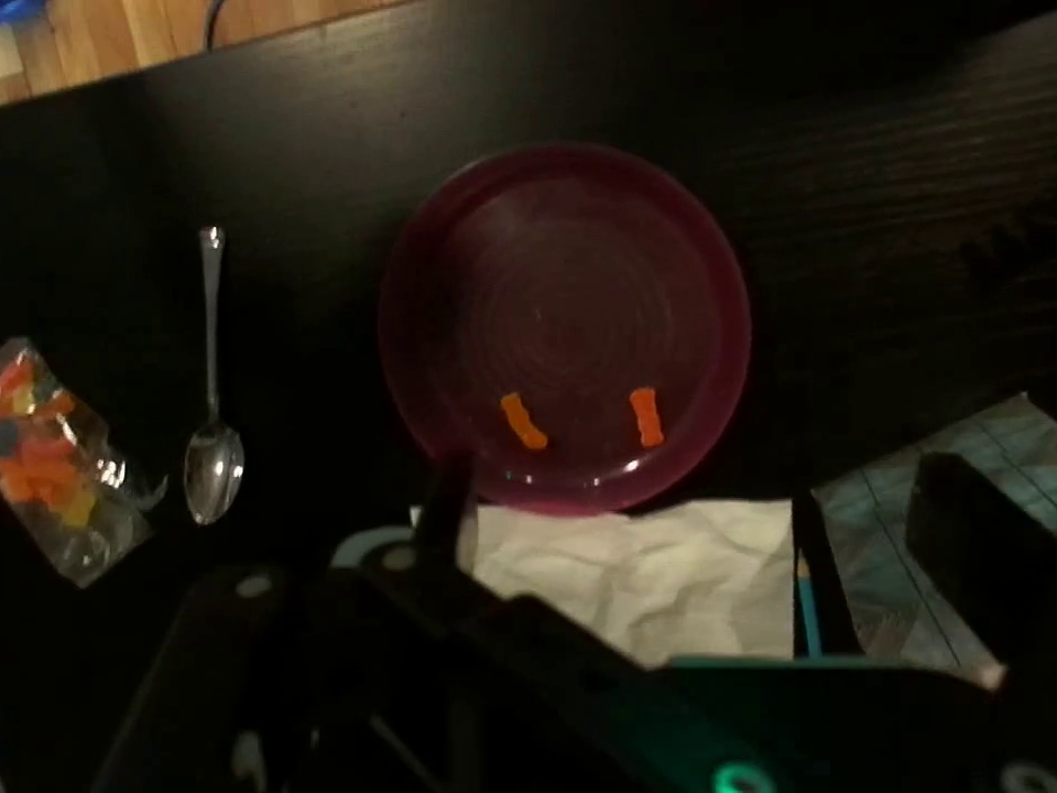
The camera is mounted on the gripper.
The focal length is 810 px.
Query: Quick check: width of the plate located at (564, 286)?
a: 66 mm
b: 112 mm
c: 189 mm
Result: c: 189 mm
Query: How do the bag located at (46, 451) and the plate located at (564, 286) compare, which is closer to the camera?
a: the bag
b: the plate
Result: b: the plate
